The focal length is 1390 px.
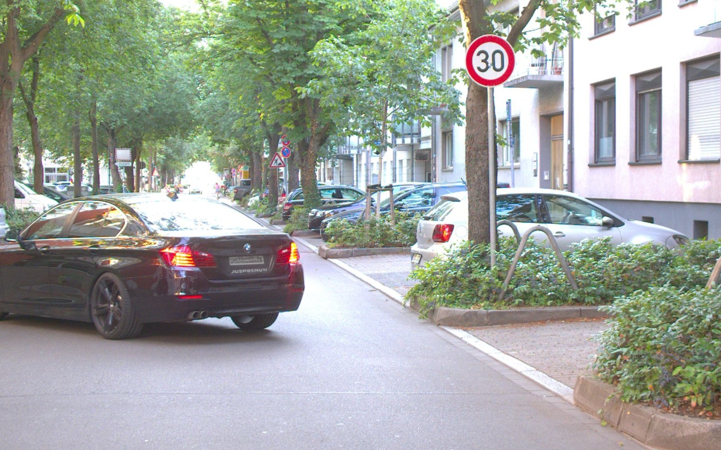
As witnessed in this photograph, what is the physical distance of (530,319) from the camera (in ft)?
49.3

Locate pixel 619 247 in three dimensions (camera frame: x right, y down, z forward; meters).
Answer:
(3.21, 0.28, 17.27)

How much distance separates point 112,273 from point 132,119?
6370 centimetres

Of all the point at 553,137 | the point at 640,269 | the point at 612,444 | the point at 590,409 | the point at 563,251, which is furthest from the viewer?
the point at 553,137

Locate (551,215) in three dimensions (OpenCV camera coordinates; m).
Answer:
(2.56, -0.13, 18.67)

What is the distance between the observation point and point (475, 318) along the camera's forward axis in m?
15.1

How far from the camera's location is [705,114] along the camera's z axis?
2660 cm

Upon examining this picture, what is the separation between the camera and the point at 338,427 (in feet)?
28.7

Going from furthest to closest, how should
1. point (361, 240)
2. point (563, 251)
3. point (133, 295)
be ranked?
point (361, 240), point (563, 251), point (133, 295)

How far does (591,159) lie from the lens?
34.2 meters

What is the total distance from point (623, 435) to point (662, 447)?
24.8 inches

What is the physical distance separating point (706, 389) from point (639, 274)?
805 cm

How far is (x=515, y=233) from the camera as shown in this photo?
18.5 metres

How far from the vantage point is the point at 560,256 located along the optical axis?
18153mm

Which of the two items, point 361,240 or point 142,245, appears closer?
point 142,245

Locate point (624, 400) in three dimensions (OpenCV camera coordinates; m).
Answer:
(1.66, 1.10, 8.77)

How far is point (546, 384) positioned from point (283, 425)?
2.87 metres

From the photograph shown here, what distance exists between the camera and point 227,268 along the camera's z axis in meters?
13.2

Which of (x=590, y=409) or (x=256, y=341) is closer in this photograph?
(x=590, y=409)

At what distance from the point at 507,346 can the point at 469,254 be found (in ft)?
10.0

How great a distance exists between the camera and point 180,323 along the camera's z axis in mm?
13121

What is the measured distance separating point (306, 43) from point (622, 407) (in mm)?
32103

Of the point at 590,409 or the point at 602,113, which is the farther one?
the point at 602,113
